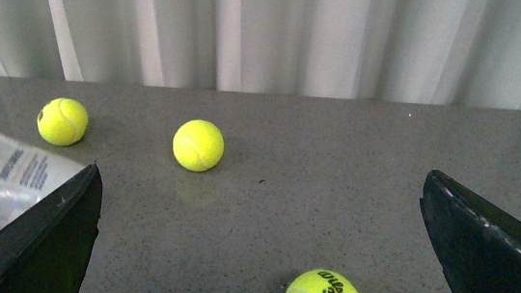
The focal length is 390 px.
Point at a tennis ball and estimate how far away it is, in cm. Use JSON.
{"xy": [62, 119], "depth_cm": 53.8}
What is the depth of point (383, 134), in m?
0.610
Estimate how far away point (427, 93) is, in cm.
68.8
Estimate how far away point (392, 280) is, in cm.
38.6
